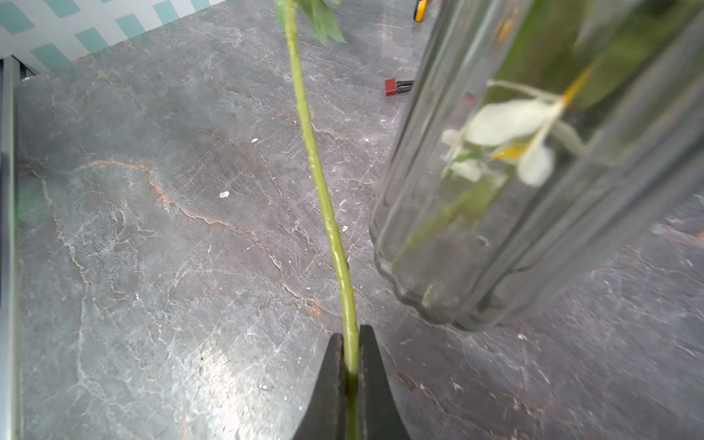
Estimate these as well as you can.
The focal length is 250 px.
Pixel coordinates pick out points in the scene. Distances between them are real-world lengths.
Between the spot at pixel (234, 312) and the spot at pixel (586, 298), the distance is 22.2cm.
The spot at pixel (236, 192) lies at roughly 20.9cm from the camera.
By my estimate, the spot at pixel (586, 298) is 15.1cm from the camera.
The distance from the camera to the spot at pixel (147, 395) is 14.3cm.
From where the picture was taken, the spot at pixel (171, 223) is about 19.9cm away.
